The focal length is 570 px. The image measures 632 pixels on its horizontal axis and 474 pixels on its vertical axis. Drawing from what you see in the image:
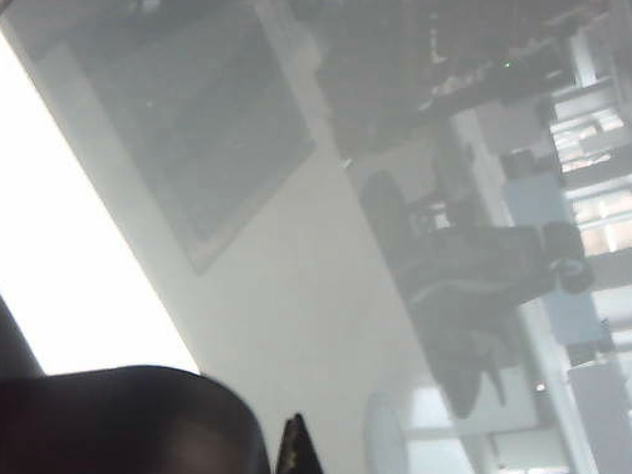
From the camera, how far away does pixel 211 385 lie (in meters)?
0.07

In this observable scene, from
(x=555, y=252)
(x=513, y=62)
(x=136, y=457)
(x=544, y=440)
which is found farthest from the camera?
(x=544, y=440)

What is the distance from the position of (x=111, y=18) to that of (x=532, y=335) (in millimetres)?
328

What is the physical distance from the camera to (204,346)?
443 mm

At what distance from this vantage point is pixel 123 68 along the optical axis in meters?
0.35

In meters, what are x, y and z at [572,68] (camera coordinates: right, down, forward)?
(0.130, -0.085, 0.286)

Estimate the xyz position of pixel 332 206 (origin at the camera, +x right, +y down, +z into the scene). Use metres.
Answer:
(0.010, -0.019, 0.361)

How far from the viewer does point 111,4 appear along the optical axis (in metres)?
0.33

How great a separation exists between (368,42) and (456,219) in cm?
11.7

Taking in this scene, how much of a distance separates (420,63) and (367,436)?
0.957ft

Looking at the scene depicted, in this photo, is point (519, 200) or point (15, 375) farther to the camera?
point (519, 200)

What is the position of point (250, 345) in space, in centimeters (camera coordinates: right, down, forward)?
(-4.9, 8.1, 43.4)

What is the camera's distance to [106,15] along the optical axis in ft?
1.09

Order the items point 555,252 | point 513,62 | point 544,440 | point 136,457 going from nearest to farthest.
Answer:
point 136,457, point 513,62, point 555,252, point 544,440

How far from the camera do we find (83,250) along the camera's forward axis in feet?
1.30

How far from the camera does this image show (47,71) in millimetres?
358

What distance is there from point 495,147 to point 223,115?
0.530ft

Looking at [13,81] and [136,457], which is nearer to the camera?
[136,457]

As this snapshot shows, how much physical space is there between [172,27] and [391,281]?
207 mm

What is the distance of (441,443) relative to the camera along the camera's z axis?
0.44 m

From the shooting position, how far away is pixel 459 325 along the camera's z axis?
388 millimetres
